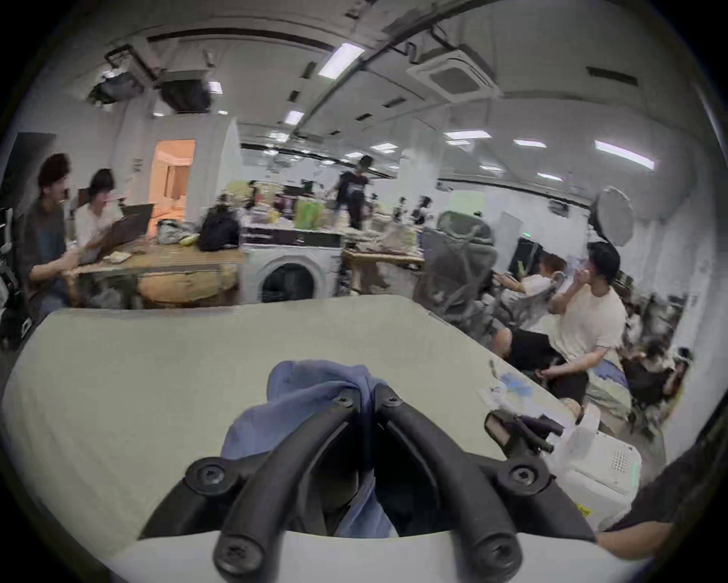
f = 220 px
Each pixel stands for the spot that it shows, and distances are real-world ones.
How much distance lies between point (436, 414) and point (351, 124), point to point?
9504 mm
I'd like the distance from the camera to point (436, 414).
490 mm
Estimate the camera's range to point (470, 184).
7665 mm
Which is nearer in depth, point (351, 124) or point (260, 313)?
point (260, 313)
